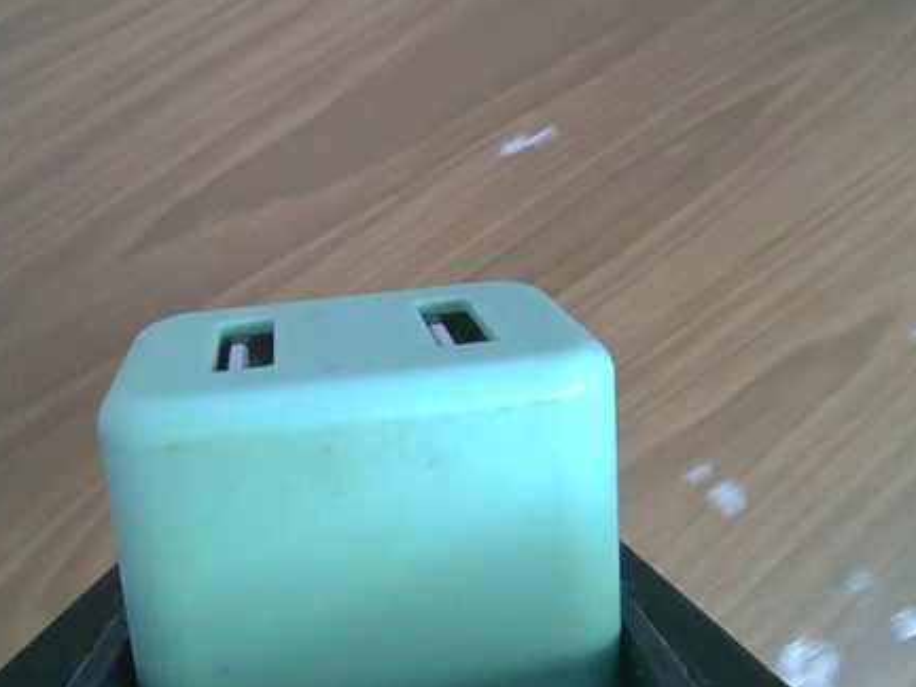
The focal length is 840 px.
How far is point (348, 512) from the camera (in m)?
0.06
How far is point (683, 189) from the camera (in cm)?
26.6
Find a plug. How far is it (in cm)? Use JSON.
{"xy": [365, 484], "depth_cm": 6.1}
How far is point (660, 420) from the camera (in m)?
0.24
